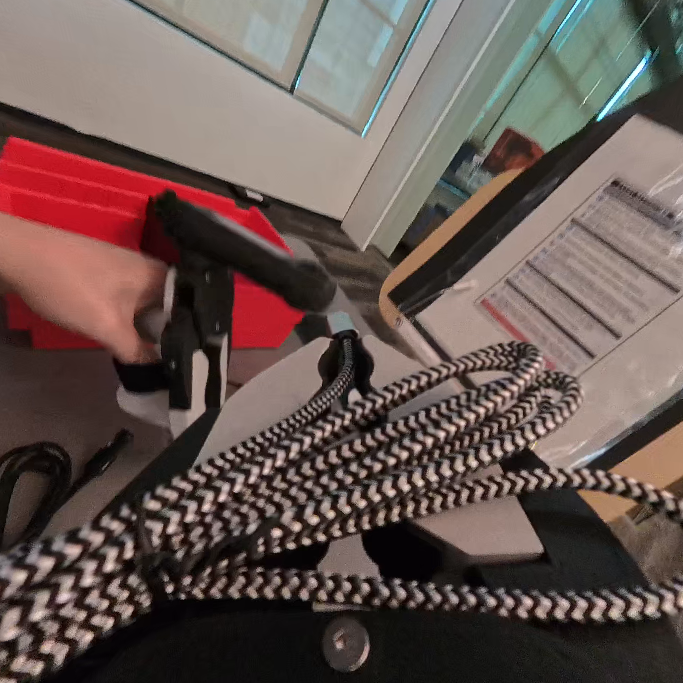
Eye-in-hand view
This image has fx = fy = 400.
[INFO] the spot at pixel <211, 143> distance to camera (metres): 2.83
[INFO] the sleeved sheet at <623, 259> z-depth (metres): 0.37
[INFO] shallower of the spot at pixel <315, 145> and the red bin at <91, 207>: red bin at <91, 207>
